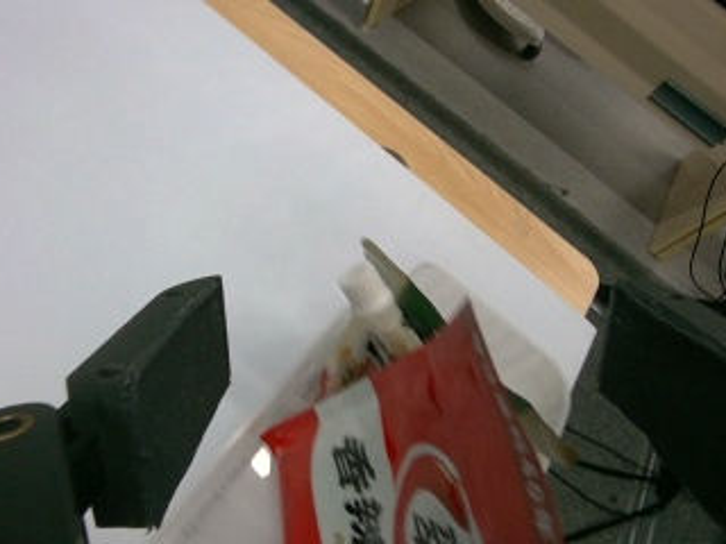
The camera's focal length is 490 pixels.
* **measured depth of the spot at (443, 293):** 41.3cm
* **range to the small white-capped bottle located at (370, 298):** 20.7cm
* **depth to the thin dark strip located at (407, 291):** 21.1cm
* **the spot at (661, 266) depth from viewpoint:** 148.4cm
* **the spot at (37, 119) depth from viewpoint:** 37.2cm
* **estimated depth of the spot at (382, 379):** 21.3cm
